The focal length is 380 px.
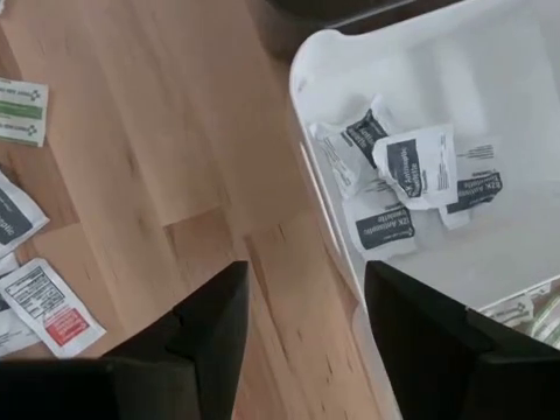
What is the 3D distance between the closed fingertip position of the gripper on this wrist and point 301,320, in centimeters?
14.2

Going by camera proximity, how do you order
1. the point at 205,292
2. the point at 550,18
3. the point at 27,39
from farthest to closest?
the point at 550,18 → the point at 27,39 → the point at 205,292

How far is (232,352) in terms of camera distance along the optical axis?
0.271 feet

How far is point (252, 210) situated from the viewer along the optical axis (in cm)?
23.1

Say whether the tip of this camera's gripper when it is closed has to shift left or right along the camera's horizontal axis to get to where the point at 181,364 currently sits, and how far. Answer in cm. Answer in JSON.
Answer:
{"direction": "left", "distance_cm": 2.4}

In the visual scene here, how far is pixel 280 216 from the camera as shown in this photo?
9.21 inches

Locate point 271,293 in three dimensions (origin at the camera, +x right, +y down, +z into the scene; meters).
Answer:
(-0.005, 0.052, 0.237)

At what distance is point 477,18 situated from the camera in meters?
0.228

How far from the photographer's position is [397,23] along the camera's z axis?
0.176 meters

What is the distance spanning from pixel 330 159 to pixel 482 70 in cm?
11.2

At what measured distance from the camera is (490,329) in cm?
6.6

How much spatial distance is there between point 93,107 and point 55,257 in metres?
0.089

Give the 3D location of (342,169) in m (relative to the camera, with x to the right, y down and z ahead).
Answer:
(0.038, -0.024, 0.232)

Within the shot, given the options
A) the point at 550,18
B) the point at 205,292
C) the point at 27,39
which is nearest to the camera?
the point at 205,292

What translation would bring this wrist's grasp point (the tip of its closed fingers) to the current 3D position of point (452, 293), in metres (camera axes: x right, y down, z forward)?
(0.073, 0.021, 0.073)

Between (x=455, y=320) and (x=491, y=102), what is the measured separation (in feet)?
0.716

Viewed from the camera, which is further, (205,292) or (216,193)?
(216,193)

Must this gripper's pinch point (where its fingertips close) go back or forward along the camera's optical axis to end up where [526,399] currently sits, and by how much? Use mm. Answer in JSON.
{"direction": "back", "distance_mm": 61}

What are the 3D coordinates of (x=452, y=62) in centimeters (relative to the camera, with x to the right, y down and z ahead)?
(10.7, -9.1, 23.5)

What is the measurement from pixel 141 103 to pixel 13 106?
0.227 ft

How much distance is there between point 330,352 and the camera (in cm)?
24.6

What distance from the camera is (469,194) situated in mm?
235

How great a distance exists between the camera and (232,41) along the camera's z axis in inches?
8.69

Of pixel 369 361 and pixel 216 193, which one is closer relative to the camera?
pixel 216 193

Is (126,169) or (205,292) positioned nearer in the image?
(205,292)

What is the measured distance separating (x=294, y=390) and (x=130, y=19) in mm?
245

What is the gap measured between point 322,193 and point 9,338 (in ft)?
0.661
